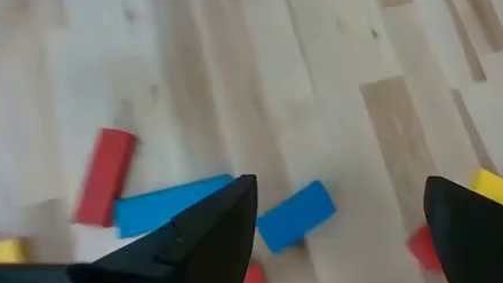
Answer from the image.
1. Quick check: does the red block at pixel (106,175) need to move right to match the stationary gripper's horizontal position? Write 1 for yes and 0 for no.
1
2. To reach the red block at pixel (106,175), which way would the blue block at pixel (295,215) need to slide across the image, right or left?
left
